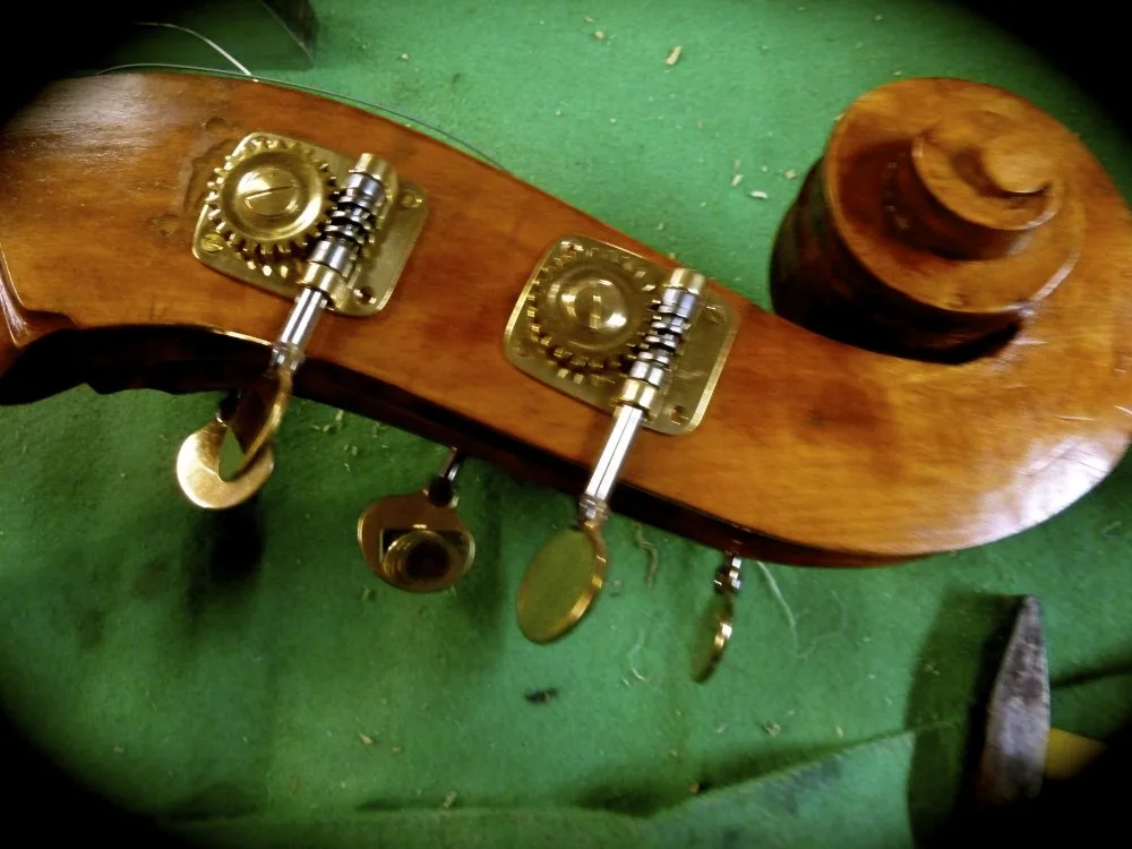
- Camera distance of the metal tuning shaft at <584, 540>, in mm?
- 311 mm, roughly.
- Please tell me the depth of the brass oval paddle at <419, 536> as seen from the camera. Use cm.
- Its depth is about 40 cm.
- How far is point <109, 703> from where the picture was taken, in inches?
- I'd say 18 in.
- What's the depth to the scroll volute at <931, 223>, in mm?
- Roughly 323 mm from the viewpoint.
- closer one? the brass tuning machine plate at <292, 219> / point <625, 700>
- The brass tuning machine plate at <292, 219>.
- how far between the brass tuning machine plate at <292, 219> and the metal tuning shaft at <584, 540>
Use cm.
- Looks like 12 cm.
